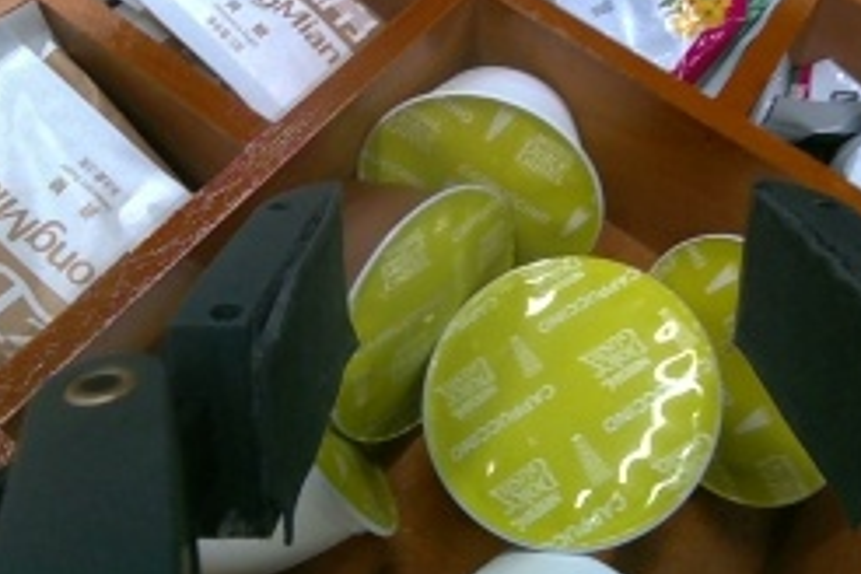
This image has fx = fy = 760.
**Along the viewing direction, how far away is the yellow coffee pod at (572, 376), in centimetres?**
13.6 cm.

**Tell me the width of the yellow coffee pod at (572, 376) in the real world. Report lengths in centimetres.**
roughly 5.2 cm

